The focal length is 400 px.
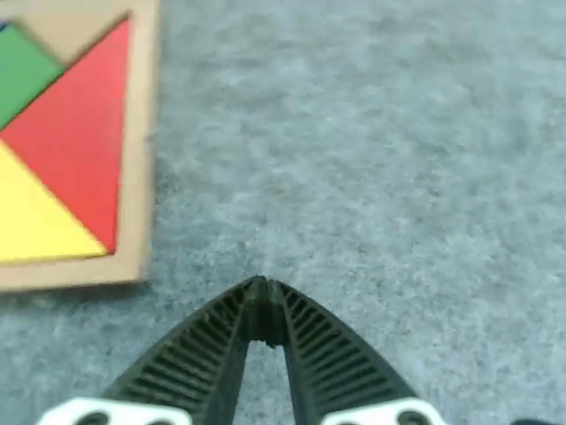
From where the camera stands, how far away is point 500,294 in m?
0.140

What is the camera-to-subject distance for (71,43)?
0.160 meters

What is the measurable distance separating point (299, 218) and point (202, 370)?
7.3 centimetres

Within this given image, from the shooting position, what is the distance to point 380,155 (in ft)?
0.504

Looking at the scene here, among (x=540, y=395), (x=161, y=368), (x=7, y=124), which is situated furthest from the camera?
(x=7, y=124)

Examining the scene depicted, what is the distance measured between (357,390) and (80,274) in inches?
4.09

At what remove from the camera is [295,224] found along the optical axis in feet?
0.487

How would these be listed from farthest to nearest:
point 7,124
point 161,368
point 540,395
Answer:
point 7,124
point 540,395
point 161,368

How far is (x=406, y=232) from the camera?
147 mm

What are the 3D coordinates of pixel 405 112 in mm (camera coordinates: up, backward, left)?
(39, -157, -44)

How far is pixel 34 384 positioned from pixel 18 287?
34mm

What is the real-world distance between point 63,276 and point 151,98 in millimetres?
74

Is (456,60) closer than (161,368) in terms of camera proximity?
No

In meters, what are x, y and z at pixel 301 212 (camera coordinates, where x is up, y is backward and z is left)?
(0.000, -0.149, -0.003)

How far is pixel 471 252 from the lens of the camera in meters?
0.144

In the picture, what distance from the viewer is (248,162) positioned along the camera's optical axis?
155 mm

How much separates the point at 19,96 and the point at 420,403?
173 mm

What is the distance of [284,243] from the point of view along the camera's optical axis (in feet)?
0.482

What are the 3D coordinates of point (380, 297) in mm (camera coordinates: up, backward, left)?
(-30, -142, -31)

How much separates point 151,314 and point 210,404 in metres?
0.071

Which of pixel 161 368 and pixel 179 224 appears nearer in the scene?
pixel 161 368

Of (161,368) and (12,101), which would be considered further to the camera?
(12,101)

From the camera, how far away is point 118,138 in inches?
5.91
